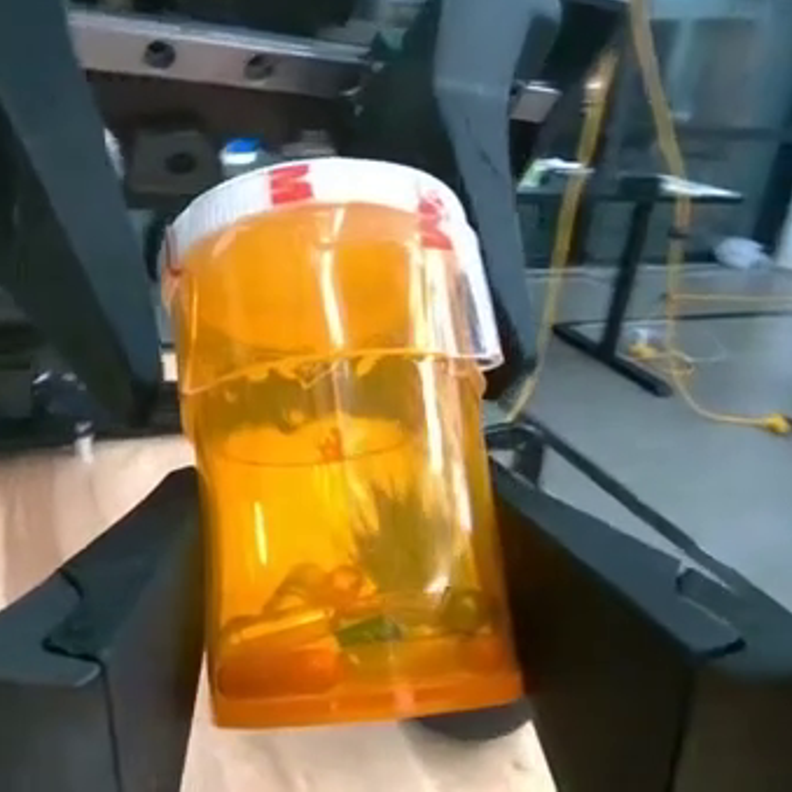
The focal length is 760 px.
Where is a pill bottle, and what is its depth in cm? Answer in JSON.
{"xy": [328, 302], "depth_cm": 9.2}
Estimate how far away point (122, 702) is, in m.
0.063
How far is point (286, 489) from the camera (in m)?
0.088
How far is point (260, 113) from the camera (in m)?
0.157
